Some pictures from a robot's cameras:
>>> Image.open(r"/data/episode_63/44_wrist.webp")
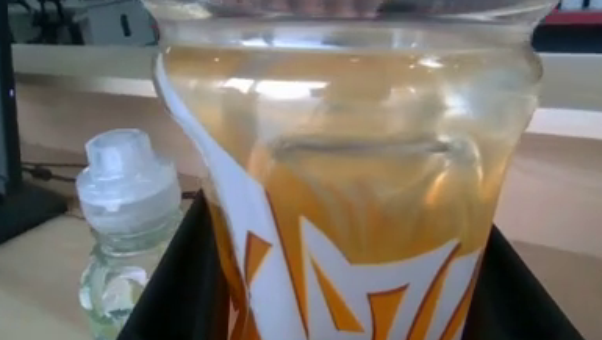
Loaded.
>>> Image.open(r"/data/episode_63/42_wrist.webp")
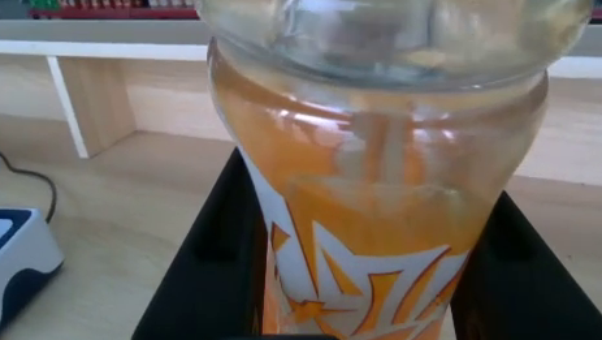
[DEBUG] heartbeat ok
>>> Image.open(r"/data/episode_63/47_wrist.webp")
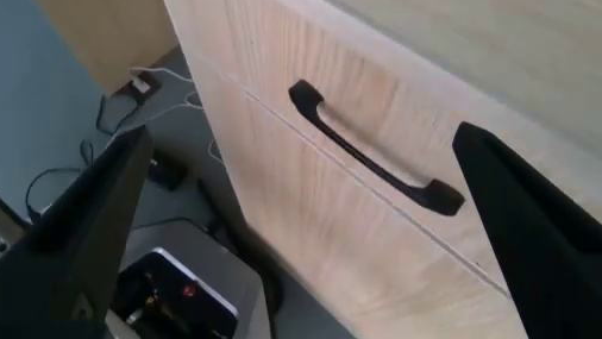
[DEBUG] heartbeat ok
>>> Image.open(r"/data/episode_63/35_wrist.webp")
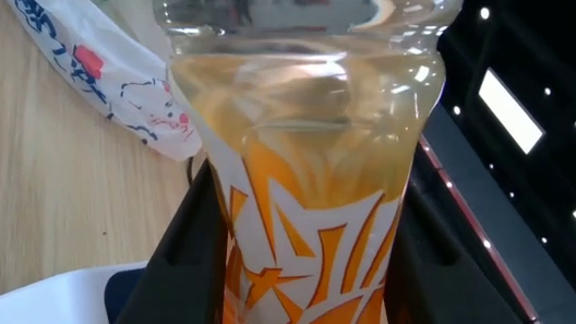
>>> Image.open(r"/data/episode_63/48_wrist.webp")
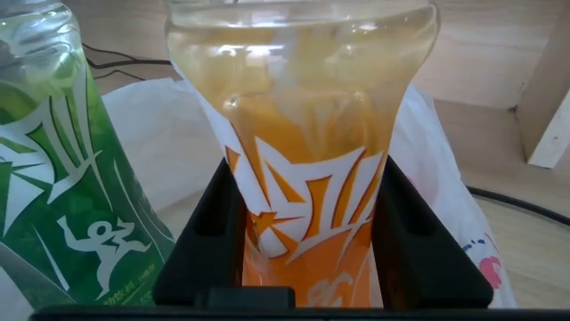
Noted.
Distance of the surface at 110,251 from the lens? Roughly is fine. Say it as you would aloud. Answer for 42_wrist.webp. thirty-eight centimetres
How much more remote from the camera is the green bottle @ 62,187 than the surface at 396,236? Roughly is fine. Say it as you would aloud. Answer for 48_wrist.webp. two centimetres
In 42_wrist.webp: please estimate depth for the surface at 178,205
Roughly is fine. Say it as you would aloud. forty-four centimetres
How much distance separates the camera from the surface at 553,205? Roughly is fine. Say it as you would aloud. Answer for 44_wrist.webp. forty-three centimetres
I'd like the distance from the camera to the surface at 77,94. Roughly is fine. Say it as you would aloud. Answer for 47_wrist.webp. one hundred twenty-eight centimetres
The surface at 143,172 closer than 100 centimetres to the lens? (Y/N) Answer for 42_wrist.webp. Y
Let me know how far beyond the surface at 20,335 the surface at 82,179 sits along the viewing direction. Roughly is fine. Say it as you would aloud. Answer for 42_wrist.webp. nineteen centimetres
